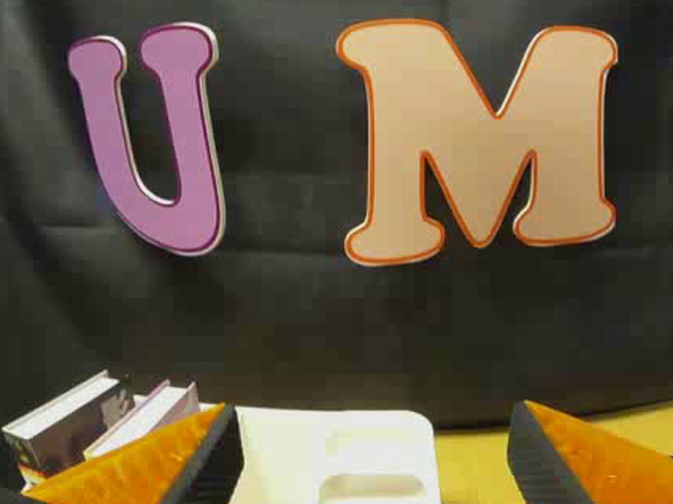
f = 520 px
**Question:** Tell me the distance between the camera and the books at (97, 422). Answer in cm. Answer in JSON.
**Answer:** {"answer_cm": 41.0}

**Question:** Tell me how far into the scene pixel (305, 97) sits, measured from the camera. Answer in cm. Answer in JSON.
**Answer:** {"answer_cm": 57.9}

**Question:** Is distance camera to pixel (354, 400) smaller than 90 centimeters? Answer in JSON.
**Answer:** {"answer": true}

**Question:** Depth reading at pixel (269, 32), in cm? Answer in JSON.
**Answer:** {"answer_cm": 57.0}

**Question:** What distance is pixel (297, 309) from the camera at, in cm? Answer in JSON.
**Answer:** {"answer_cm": 63.7}

**Question:** Compute the depth of pixel (438, 214) in camera coordinates. Answer in cm. Answer in JSON.
**Answer:** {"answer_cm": 60.0}

**Question:** Determine the distance from pixel (259, 70) to the books at (97, 422). Answer in cm. Answer in JSON.
**Answer:** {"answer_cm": 48.1}

